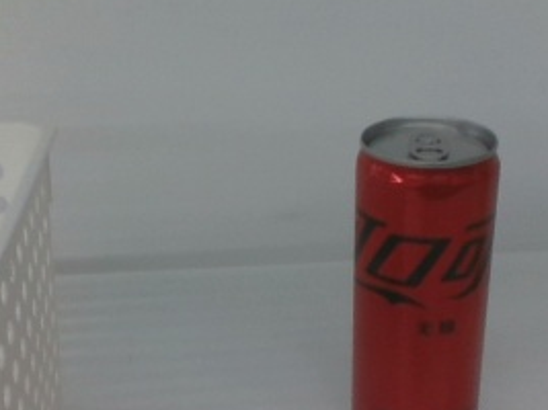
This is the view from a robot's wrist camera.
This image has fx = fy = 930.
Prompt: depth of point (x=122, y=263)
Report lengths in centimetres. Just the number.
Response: 62.3

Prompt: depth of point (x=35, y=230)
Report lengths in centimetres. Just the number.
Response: 35.3

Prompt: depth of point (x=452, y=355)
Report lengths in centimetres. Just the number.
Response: 36.8

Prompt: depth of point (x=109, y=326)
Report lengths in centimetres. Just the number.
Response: 52.2

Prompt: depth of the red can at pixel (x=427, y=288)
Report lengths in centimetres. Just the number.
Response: 35.3

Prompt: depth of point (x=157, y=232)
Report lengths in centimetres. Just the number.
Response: 61.5

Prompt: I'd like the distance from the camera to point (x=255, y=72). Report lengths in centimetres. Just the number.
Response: 57.4

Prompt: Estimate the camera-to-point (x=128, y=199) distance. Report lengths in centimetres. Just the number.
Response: 60.4

